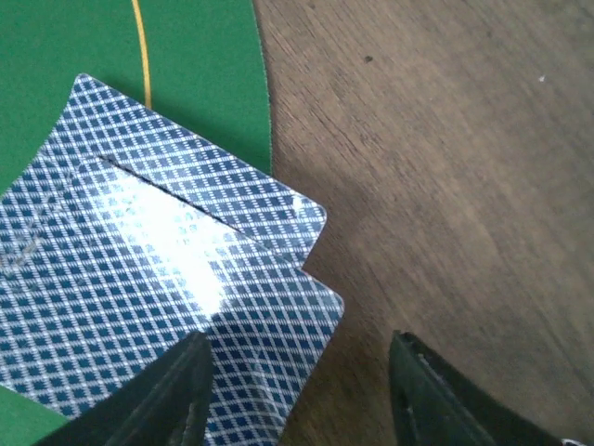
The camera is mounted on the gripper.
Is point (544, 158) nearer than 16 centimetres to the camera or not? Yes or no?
Yes.

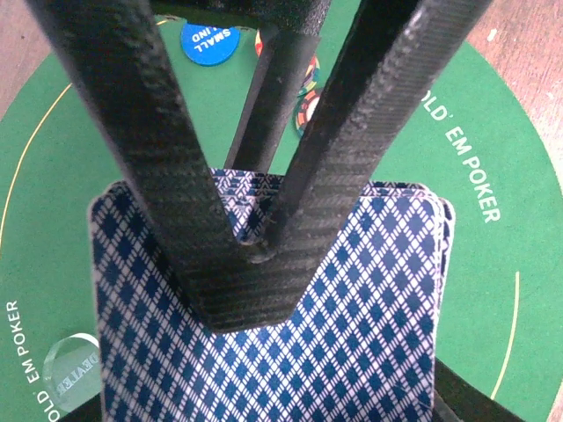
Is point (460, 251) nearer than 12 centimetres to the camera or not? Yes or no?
No.

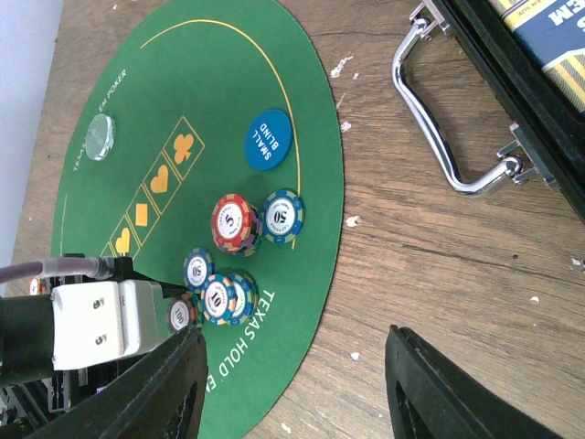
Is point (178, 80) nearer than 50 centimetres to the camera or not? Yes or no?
Yes.

